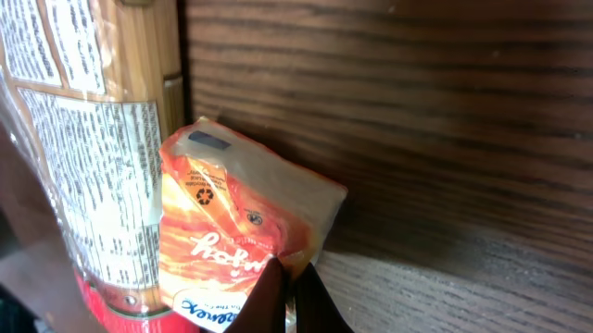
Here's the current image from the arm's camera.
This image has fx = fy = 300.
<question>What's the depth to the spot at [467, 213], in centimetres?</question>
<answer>7.6 centimetres</answer>
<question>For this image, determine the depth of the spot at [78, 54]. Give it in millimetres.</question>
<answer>86 millimetres</answer>
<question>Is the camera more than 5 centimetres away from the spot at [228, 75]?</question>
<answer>yes</answer>
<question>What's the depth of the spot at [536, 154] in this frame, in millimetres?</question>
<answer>64 millimetres</answer>
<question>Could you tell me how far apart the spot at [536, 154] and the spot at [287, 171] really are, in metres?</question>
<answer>0.061 metres</answer>
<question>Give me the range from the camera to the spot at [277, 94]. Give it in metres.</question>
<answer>0.091 metres</answer>
